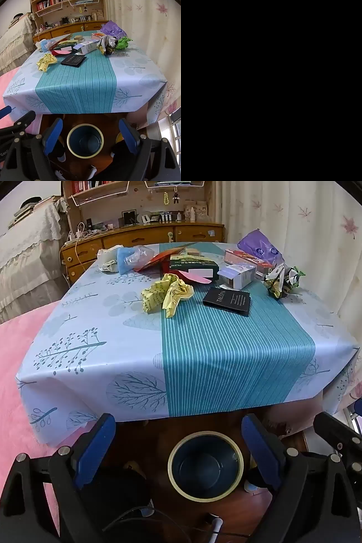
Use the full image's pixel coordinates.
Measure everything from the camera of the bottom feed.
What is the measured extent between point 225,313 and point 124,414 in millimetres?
219

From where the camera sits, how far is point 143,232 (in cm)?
86.6

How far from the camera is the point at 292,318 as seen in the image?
24.1 cm

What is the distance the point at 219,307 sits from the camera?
0.807ft

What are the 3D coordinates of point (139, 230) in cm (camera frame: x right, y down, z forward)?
(-26.0, -86.5, 85.4)

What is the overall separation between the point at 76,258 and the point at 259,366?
131.3 centimetres

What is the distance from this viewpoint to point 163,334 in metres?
0.211

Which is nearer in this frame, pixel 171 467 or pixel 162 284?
pixel 162 284

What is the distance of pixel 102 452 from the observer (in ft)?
0.279

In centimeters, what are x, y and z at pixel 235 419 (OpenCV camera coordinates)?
(27.4, 28.3, 79.4)

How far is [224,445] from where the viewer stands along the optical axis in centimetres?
53.2

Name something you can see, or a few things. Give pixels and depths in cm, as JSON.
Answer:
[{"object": "desk", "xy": [132, 337], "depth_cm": 20.9}]

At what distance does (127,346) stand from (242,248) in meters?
0.448

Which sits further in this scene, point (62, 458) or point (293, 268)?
point (293, 268)

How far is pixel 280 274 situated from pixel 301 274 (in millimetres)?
136

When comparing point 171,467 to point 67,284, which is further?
point 67,284

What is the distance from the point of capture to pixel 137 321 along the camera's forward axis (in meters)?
0.231

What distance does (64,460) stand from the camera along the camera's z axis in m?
0.059
